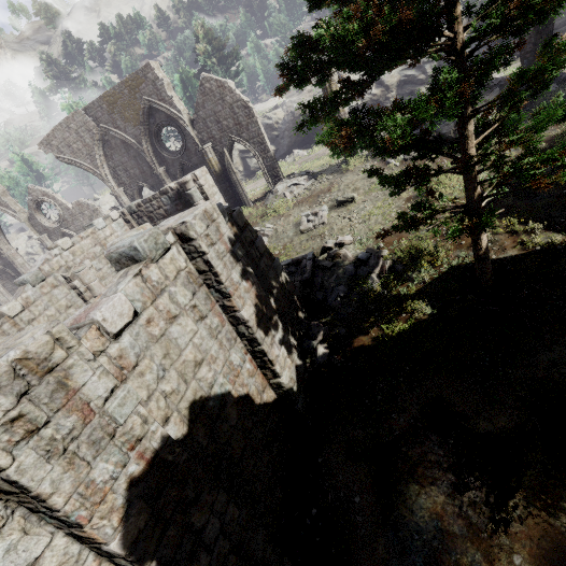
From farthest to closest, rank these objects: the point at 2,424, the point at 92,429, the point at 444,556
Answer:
1. the point at 444,556
2. the point at 92,429
3. the point at 2,424

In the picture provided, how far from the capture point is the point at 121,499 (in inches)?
142

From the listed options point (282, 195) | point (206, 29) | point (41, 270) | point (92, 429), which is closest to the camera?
point (92, 429)

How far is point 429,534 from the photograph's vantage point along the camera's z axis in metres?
5.79

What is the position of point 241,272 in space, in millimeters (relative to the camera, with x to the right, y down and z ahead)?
(-886, -196, 7450)

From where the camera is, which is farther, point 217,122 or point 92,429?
point 217,122

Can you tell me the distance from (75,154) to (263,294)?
2324 centimetres

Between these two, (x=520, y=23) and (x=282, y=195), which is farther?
(x=282, y=195)

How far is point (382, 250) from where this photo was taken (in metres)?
12.3

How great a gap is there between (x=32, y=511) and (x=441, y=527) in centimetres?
620

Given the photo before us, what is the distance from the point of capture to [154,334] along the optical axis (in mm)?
5246

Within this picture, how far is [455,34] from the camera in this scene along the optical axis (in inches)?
262

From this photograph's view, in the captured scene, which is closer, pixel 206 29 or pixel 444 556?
pixel 444 556

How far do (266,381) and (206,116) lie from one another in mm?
18761

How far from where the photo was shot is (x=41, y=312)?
1321 cm

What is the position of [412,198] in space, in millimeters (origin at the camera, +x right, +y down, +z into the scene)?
(5325, -3419, 14247)

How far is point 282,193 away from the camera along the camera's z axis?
21.1 meters

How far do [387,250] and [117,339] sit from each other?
1009 centimetres

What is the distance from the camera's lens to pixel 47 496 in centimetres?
302

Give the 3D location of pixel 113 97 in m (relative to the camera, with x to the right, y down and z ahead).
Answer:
(-10.39, -11.30, 22.29)

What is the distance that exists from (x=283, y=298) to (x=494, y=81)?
14011 millimetres

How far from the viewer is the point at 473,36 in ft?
18.8

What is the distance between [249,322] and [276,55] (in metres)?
78.3
